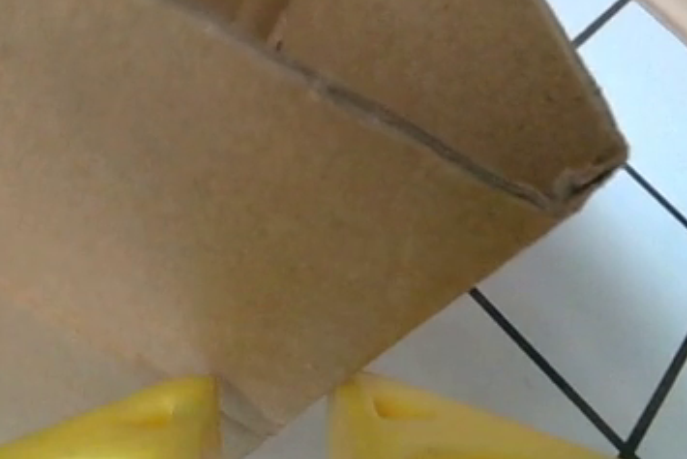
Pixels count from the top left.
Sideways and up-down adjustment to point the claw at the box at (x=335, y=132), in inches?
Right 0 inches / up 2 inches
